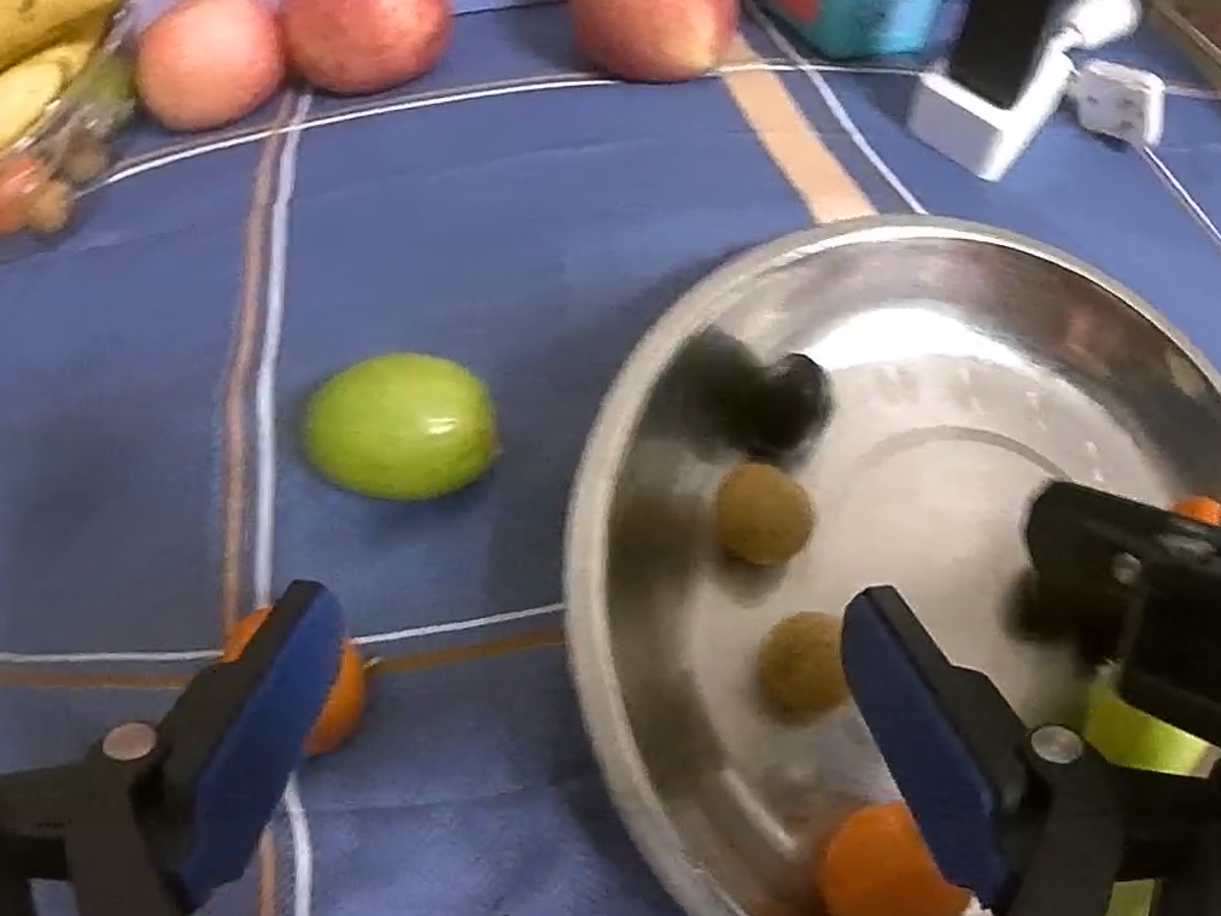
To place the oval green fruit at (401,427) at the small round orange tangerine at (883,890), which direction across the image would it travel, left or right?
Right.
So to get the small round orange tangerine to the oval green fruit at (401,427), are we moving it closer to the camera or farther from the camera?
Farther.
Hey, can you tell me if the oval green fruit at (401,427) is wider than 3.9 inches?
No.
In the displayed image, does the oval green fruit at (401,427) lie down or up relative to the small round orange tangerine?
Up.
